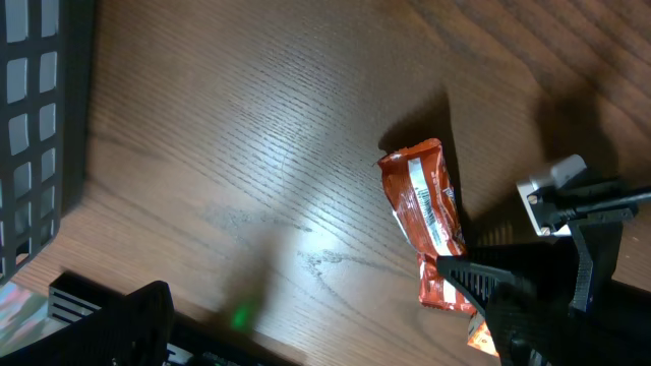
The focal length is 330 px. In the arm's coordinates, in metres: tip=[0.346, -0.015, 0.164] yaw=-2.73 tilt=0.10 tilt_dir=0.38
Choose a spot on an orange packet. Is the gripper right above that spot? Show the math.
Orange packet: pixel (419, 191)
Where the gripper would land: (351, 127)
Offset right in the picture ≈ 0.051 m
Offset up in the picture ≈ -0.038 m
Picture right, in the arm's axes = (cos(yaw), sin(yaw)) = (cos(-2.73), sin(-2.73)) = (-0.916, -0.400)
Picture up, in the arm's axes = (-sin(yaw), cos(yaw)) = (0.400, -0.916)
Move = offset right × picture right + offset up × picture up = 0.051 × (-0.916, -0.400) + (-0.038) × (0.400, -0.916) = (-0.062, 0.014) m
New position = tip + move = (0.346, -0.015) + (-0.062, 0.014) = (0.284, -0.001) m
Length of the move = √((-0.062)² + 0.014²) = 0.064 m
Lined up (within 0.02 m)? 0.064 ≥ 0.02, so no
